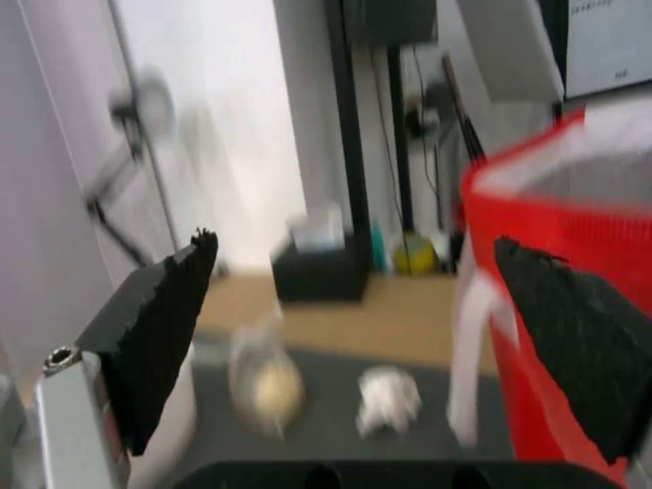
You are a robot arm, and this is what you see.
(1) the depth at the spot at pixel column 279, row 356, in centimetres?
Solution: 49.5 cm.
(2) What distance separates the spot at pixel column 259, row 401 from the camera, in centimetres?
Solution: 47.5 cm.
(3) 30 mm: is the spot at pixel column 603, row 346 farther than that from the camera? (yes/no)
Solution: Yes.
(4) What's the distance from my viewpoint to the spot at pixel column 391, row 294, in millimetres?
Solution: 712 mm.
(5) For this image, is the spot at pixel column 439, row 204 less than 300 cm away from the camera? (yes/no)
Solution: Yes.
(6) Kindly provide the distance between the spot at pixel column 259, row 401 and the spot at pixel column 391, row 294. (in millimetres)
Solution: 346 mm.
